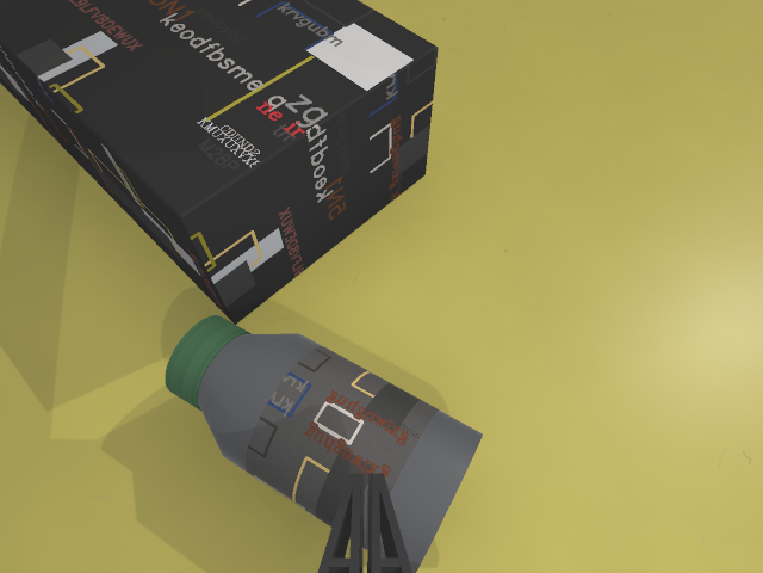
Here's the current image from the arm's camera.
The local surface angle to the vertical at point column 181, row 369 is 53 degrees.
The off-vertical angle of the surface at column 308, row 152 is 0 degrees.
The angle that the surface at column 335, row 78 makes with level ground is 0 degrees.
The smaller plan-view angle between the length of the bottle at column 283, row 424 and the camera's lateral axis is 30 degrees.
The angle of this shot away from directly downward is 31 degrees.
